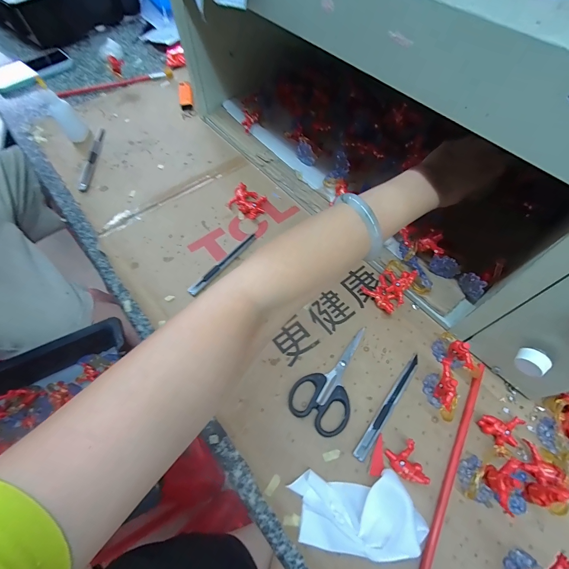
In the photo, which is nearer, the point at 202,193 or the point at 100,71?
the point at 202,193

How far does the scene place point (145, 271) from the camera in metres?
0.412

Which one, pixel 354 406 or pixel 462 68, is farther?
pixel 354 406

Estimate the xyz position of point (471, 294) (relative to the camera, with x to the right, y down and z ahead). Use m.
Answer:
(0.225, 0.012, 0.364)

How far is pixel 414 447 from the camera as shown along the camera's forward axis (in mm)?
310

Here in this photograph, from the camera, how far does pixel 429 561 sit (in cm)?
26.5

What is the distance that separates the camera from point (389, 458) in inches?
11.89

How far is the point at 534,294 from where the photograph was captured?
258 millimetres

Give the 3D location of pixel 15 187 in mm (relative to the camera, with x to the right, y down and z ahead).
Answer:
(-675, -242, 761)

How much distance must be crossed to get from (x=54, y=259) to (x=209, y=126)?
786 mm

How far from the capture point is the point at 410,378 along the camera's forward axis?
13.56 inches

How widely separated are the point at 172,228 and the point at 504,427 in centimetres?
47.1

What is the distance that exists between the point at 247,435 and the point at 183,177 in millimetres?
407

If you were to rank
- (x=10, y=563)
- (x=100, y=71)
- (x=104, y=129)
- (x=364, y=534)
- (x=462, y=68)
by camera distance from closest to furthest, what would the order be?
(x=10, y=563), (x=462, y=68), (x=364, y=534), (x=104, y=129), (x=100, y=71)

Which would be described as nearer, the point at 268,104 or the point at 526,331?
the point at 526,331

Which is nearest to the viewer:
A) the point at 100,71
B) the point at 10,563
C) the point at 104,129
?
the point at 10,563

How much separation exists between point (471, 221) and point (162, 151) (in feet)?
1.785

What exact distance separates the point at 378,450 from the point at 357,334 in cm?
12.5

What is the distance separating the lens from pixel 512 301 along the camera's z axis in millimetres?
279

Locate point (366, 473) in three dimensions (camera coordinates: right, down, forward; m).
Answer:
(0.081, 0.185, 0.298)

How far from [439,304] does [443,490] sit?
19.7 centimetres

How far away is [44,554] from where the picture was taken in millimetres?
113

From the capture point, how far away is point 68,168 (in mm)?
521
